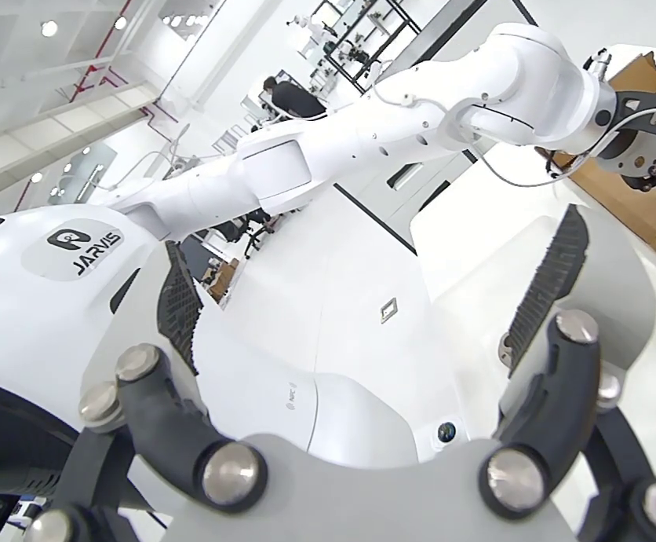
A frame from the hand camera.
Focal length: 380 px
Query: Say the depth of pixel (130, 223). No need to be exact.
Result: ~46 cm
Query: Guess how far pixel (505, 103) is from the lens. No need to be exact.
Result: ~31 cm
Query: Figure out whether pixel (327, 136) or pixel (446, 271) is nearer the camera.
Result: pixel (327, 136)
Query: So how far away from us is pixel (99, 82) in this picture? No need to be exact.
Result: ~595 cm
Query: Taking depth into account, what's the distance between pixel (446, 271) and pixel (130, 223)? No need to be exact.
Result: ~52 cm
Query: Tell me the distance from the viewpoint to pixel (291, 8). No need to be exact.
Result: ~510 cm
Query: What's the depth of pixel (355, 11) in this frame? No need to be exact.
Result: ~475 cm
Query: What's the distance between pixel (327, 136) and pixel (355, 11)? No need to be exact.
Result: ~551 cm
